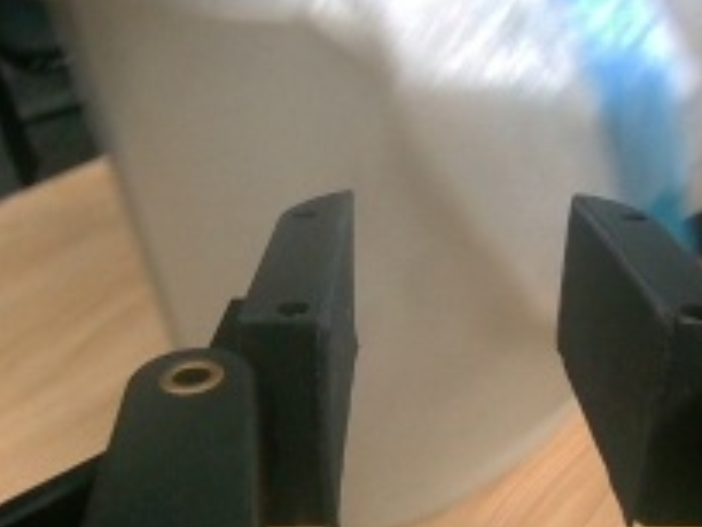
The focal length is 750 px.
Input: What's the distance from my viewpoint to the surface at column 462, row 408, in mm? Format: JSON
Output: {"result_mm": 251}
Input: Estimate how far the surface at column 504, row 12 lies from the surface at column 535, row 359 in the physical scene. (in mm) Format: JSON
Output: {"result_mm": 147}
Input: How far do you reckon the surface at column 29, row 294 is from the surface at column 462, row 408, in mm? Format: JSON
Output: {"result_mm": 263}
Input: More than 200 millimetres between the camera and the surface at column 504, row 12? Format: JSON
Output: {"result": false}
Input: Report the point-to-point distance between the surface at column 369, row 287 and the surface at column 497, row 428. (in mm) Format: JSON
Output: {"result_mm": 113}
